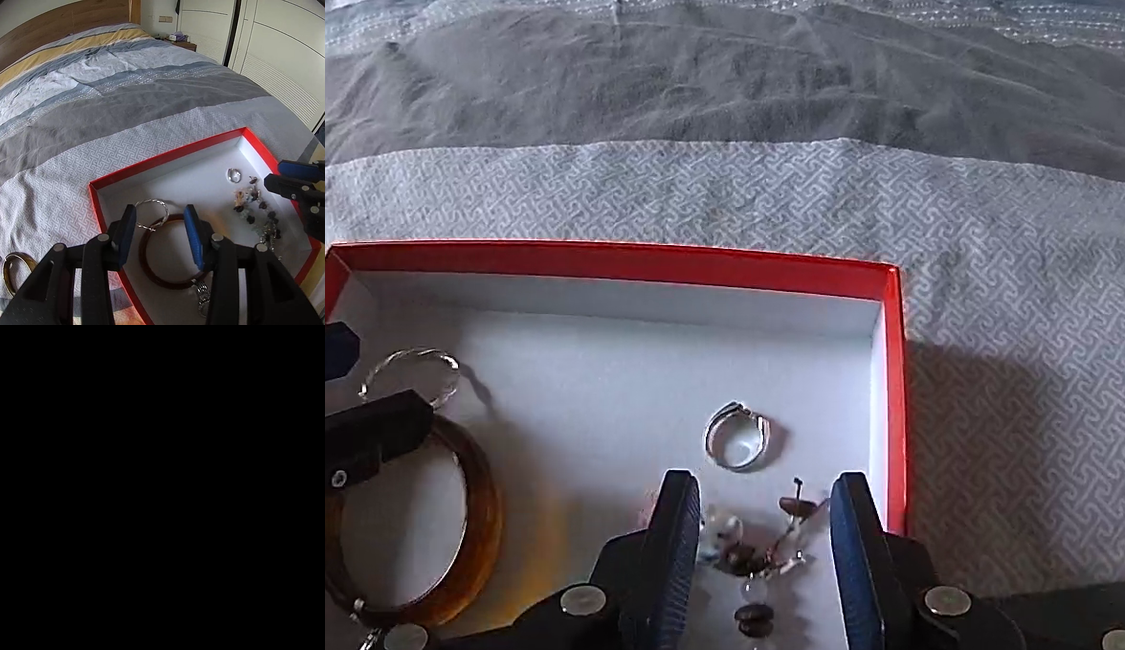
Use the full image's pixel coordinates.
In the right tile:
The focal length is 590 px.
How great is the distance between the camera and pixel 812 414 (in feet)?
0.588

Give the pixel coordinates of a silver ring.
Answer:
(739, 438)

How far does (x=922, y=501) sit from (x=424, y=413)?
0.147m

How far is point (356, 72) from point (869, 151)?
0.359 m

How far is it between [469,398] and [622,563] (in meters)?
0.126

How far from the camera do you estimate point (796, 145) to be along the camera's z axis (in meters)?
0.241

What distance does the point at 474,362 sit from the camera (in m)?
0.196

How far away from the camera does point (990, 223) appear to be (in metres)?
0.214

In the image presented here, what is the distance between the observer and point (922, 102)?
25.8cm

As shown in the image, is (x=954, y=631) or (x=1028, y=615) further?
(x=1028, y=615)

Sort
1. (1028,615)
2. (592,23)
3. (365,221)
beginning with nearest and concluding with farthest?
(1028,615)
(365,221)
(592,23)

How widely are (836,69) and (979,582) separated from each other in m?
0.241

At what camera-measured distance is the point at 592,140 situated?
25.3cm

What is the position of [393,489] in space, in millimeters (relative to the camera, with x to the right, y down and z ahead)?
(-115, 55, 174)

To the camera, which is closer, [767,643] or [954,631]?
[954,631]

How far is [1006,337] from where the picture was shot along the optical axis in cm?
18.8

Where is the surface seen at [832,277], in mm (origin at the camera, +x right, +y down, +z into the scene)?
(31, -14, 168)

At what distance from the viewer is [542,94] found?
28.2 centimetres
